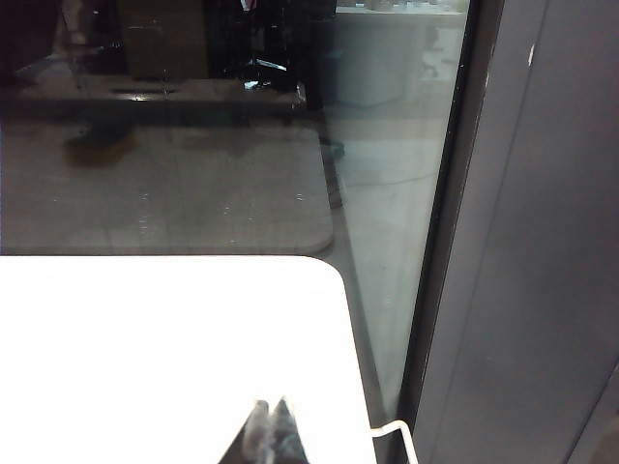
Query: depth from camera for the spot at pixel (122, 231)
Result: 0.472 meters
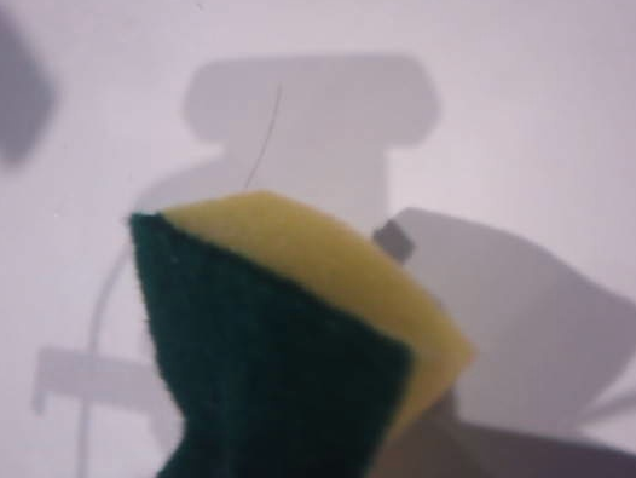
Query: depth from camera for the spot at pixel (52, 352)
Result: 0.193 meters
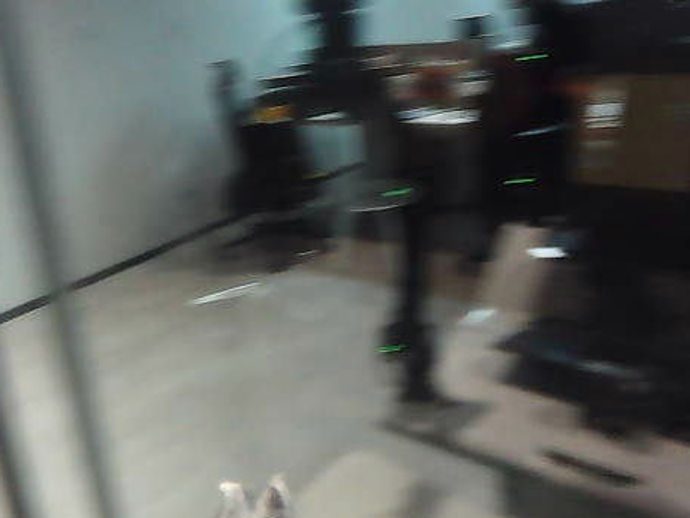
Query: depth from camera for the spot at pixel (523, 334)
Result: 1.364 meters
